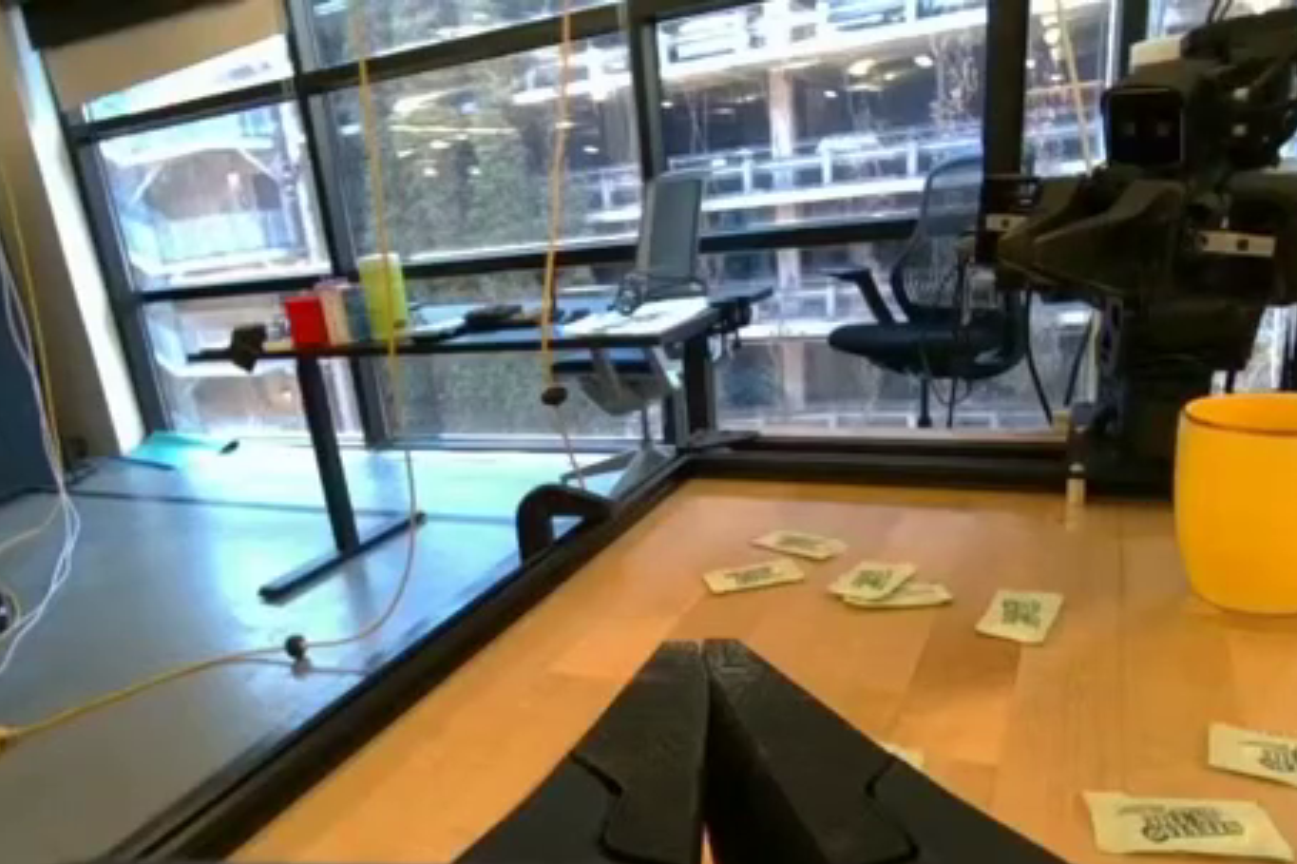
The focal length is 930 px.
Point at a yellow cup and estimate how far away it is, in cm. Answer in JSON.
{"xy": [1281, 451], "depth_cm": 44.9}
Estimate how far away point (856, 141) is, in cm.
296.5
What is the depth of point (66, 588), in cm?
330.8
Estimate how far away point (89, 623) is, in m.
2.976
